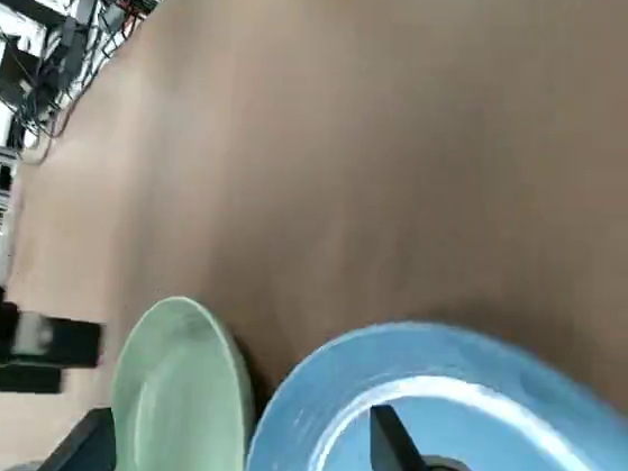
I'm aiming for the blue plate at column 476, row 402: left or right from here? right
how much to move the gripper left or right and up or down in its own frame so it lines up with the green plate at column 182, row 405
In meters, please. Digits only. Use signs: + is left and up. +0.061, -0.082
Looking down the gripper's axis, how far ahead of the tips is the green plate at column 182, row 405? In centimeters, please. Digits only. 17.7
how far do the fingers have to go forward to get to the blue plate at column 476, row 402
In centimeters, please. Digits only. 1.7
